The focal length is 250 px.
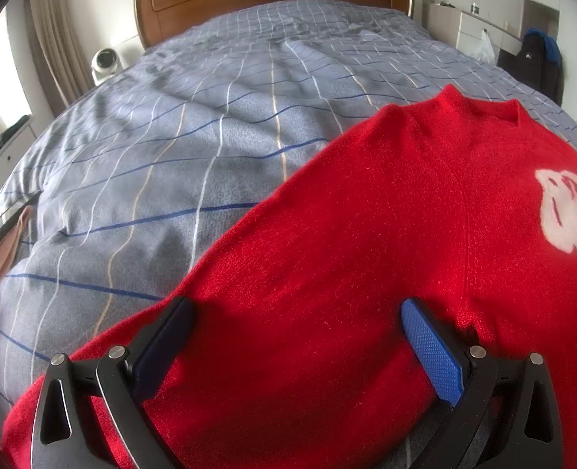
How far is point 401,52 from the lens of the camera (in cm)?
40.9

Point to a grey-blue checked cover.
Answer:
[178, 145]

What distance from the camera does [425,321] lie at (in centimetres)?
7.7

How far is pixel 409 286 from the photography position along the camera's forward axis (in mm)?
101

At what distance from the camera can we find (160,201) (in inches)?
5.52

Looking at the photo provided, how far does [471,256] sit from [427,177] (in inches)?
2.21

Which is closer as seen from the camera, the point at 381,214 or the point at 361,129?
the point at 381,214

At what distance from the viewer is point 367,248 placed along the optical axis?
0.362 feet

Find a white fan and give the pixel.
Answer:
[105,61]

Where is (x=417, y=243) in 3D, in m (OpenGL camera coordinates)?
(0.064, -0.005, -0.110)

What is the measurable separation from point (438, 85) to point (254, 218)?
344 mm

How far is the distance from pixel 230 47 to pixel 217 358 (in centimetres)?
73.1

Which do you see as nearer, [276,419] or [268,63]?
[276,419]

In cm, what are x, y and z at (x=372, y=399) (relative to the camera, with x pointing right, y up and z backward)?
(3.1, -6.2, -7.2)

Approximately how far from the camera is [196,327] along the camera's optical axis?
9.6 cm

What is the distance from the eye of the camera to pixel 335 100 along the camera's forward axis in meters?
0.21

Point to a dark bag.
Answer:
(542, 61)

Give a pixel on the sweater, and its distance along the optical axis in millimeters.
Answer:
[378,245], 111 millimeters

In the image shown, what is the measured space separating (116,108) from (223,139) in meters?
0.31

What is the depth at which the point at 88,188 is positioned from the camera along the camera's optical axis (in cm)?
16.2

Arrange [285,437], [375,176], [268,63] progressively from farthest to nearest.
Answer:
[268,63] → [375,176] → [285,437]
